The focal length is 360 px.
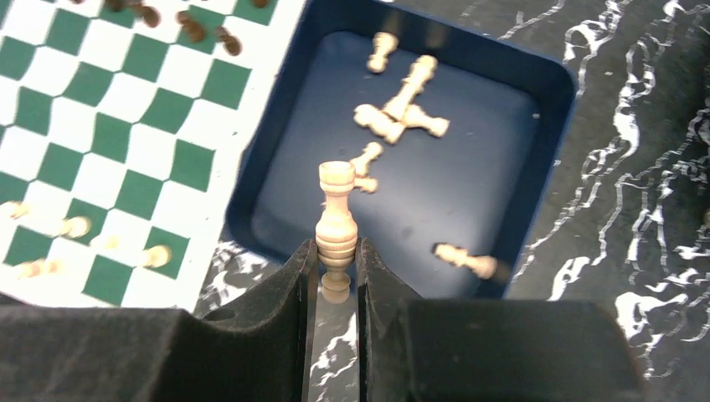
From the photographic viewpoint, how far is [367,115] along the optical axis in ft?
0.89

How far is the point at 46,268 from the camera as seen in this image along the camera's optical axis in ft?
0.96

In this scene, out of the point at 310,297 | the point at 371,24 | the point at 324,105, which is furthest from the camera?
the point at 324,105

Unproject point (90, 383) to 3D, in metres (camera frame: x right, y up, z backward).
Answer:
(-0.022, -0.015, -0.029)

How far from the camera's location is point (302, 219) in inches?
11.21

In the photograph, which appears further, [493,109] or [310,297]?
[493,109]

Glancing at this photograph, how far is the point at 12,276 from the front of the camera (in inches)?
11.75

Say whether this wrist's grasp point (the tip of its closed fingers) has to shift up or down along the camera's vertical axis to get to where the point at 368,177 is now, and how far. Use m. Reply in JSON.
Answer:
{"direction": "up", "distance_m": 0.039}

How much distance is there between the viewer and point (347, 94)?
28.8cm

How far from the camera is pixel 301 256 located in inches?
4.70

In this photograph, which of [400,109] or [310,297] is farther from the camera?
[400,109]

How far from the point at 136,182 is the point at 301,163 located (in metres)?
0.14

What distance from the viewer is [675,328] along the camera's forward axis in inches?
10.44

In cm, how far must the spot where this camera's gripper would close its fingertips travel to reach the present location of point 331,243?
1.4

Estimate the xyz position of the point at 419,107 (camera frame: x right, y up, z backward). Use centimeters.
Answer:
(4.9, 7.5, -28.1)

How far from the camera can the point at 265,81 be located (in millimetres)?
293

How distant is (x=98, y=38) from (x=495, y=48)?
0.32 meters

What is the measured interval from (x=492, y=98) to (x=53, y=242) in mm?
375

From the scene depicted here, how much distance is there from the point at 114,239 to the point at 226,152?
117 millimetres

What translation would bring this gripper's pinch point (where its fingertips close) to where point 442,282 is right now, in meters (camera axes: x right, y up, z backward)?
(0.074, -0.042, -0.126)

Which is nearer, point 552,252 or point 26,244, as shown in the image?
point 552,252

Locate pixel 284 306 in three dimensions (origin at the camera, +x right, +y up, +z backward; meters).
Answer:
(-0.015, -0.022, -0.078)

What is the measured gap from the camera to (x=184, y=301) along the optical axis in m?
0.29

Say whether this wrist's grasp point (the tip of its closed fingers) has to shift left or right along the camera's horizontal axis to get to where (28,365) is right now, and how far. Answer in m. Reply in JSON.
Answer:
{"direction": "left", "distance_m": 0.020}

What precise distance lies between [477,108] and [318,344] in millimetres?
221

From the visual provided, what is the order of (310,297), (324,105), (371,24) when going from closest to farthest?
(310,297), (371,24), (324,105)

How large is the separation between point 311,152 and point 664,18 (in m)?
0.29
